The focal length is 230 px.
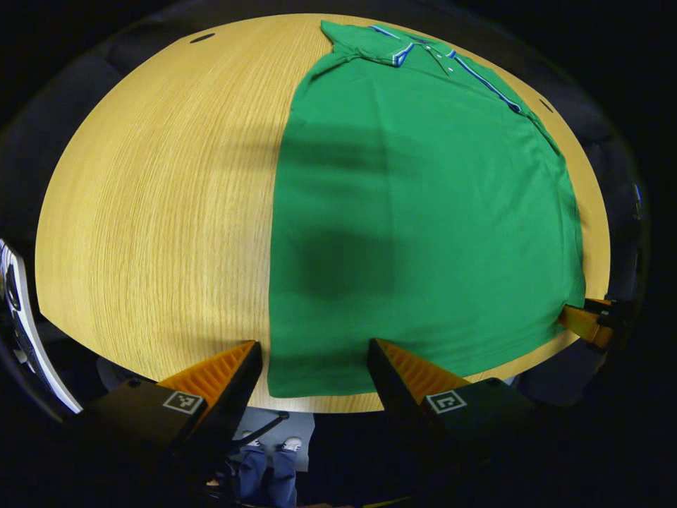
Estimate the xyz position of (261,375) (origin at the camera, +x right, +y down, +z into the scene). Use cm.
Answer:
(-5.2, 9.6, 13.0)

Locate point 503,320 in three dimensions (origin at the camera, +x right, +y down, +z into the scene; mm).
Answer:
(146, 63, 150)

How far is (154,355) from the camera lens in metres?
0.12

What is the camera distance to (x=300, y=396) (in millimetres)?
131

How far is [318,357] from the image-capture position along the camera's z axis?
0.13 m

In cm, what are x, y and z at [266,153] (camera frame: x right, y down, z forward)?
(-4.8, -8.0, 13.7)

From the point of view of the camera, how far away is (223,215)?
0.439 feet

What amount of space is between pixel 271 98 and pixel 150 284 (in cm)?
19.6

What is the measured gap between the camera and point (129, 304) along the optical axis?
0.12 metres

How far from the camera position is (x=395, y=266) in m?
0.14

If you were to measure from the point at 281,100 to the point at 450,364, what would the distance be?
0.911 feet

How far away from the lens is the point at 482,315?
0.480 feet

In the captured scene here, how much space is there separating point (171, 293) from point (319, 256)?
112mm

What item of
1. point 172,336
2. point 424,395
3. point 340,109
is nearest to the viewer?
point 424,395

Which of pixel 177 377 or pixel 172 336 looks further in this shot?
pixel 172 336

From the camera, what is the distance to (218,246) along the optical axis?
133mm

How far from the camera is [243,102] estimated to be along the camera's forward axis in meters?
0.14

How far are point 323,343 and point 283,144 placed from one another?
153mm

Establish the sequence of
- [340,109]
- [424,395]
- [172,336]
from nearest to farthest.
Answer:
[424,395]
[172,336]
[340,109]

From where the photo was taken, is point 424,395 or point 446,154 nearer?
point 424,395

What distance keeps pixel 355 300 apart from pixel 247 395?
0.305 feet

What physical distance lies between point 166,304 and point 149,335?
40 mm
